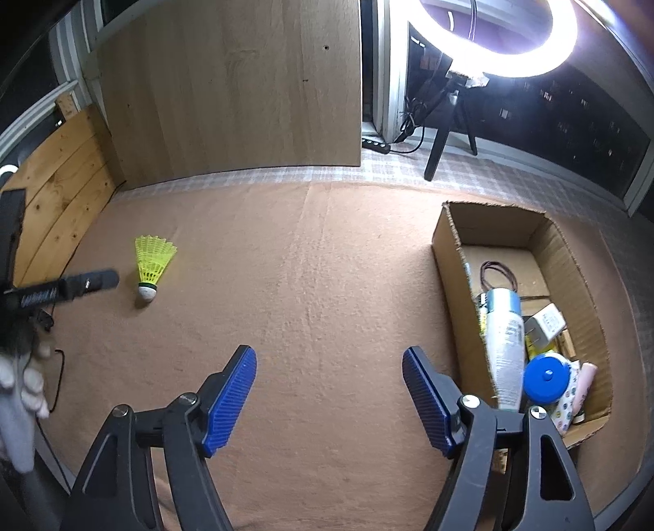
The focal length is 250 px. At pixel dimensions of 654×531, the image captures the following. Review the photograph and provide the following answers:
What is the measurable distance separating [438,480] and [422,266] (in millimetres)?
222

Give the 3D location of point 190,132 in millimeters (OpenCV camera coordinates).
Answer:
(-255, -280, 355)

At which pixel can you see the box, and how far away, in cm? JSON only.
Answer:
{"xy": [454, 261], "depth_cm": 21.5}

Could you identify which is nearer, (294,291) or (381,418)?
(381,418)

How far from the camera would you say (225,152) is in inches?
15.20

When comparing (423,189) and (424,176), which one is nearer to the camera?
(423,189)

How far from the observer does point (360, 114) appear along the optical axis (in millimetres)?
319

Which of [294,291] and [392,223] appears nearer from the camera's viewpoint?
[294,291]

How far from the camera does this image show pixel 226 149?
383 mm

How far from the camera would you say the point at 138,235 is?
1.126ft

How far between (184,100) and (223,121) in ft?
0.320

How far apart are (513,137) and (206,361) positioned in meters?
0.703

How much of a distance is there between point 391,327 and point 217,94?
17.30 inches

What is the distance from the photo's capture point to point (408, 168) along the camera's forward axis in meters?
0.381

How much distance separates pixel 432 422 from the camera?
74mm

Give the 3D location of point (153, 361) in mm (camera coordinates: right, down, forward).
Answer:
(-198, 88, 225)

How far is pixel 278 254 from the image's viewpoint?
0.957 ft

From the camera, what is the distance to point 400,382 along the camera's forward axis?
0.675ft
